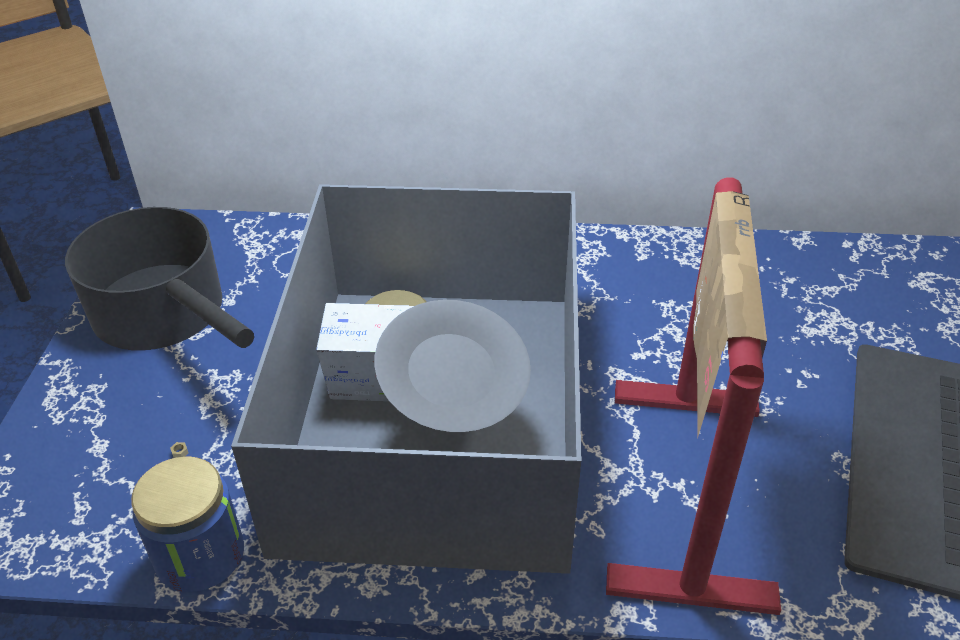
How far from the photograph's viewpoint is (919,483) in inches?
37.87

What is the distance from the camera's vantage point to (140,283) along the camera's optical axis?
4.023 ft

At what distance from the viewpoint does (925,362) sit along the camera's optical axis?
109.2 cm

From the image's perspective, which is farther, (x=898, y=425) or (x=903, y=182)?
(x=903, y=182)

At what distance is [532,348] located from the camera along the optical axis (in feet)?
3.705

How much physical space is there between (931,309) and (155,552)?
3.127 feet

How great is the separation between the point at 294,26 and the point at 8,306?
145.4 cm

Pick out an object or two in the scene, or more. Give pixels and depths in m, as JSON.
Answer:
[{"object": "jar", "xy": [187, 523], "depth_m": 0.824}]

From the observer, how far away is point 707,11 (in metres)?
1.160

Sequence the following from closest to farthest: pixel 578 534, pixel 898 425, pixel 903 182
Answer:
pixel 578 534
pixel 898 425
pixel 903 182

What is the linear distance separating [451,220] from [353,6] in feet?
1.038

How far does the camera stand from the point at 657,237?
4.251ft

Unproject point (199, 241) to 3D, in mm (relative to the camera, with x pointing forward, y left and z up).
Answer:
(1205, 362, 101)

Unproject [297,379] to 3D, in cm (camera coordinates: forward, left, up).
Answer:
(100.9, 19.7, -6.4)

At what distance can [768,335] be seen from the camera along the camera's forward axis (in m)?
1.146

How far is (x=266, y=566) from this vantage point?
0.910m

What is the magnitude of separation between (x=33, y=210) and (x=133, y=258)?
1580 millimetres
